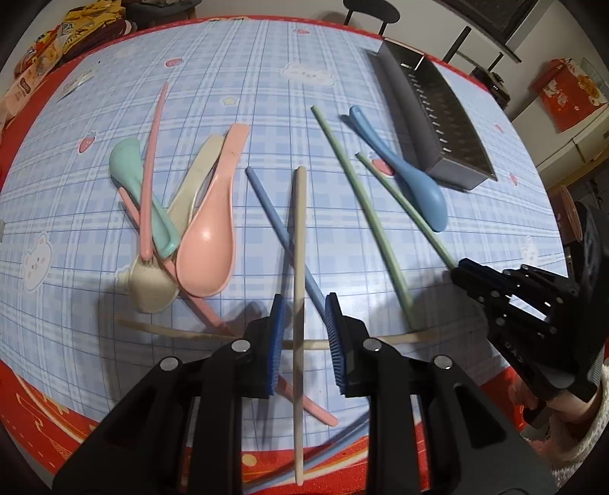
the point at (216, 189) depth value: 15.0 centimetres
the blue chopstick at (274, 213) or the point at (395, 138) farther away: the point at (395, 138)
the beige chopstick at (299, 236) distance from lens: 15.9 centimetres
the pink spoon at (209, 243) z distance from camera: 14.0 centimetres
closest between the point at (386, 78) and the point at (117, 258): the point at (117, 258)
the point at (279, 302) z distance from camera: 10.8 centimetres
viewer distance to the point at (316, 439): 12.5 centimetres
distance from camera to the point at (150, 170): 13.9 centimetres
